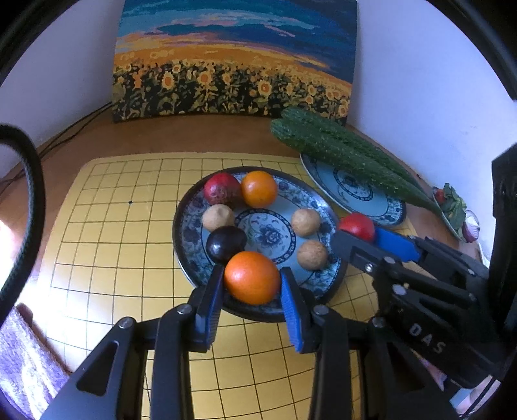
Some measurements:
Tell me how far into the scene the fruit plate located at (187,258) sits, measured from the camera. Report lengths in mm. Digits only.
121
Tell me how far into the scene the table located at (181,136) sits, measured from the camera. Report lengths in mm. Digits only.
230
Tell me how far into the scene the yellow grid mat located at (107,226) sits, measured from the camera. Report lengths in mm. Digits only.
132
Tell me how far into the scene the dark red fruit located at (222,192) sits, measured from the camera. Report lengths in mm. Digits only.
141
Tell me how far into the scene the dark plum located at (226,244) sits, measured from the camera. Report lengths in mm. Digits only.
119
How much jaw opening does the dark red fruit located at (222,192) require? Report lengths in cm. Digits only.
2.8
